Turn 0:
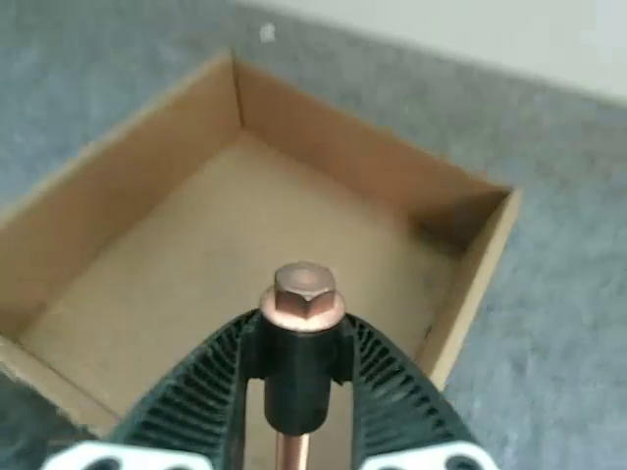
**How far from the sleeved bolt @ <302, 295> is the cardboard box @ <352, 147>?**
roughly 13.9 centimetres

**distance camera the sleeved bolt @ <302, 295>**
roughly 10.0 centimetres

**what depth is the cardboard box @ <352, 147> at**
roughly 22.4 centimetres

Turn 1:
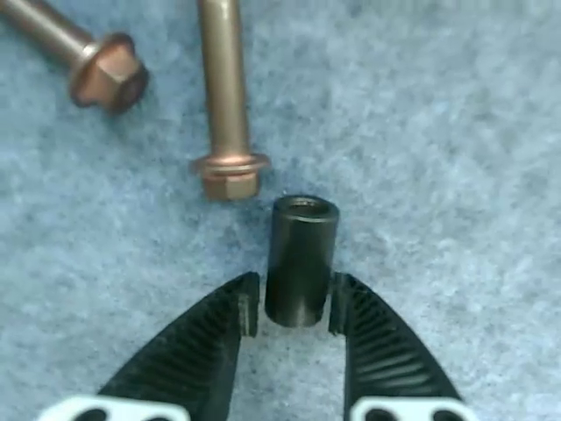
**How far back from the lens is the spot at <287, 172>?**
roughly 11.0 centimetres

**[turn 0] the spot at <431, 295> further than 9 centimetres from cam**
yes

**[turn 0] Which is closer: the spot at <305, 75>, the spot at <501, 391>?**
the spot at <501, 391>

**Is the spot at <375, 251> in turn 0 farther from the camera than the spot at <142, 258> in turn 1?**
yes

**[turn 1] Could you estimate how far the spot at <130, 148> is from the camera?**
roughly 10.9 centimetres

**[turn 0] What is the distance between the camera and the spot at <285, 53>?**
roughly 32.1 centimetres

